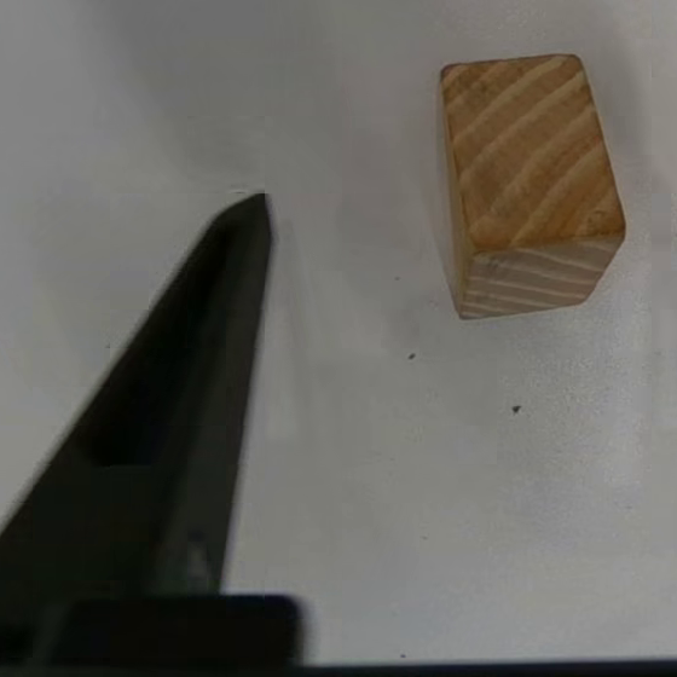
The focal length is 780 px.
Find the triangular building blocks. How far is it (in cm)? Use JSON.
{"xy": [530, 189], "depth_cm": 12.7}
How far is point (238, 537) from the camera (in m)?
0.169
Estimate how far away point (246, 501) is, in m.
0.166
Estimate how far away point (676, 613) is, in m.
0.193
